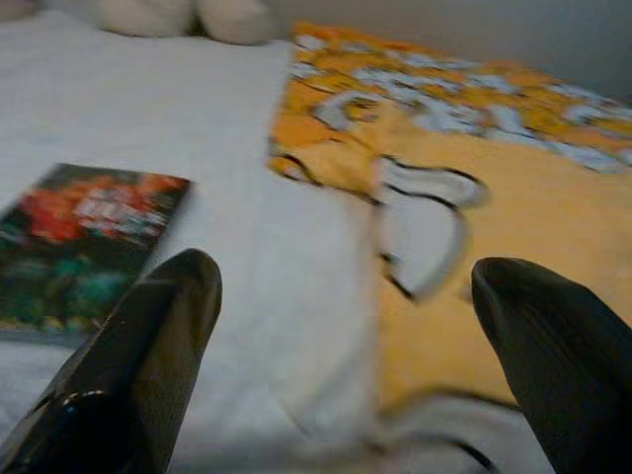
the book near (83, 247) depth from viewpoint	33.7 cm
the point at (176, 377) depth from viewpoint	7.3 cm
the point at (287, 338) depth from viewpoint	30.7 cm
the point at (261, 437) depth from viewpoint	27.8 cm
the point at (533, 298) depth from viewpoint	7.6 cm
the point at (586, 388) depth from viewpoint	6.3 cm
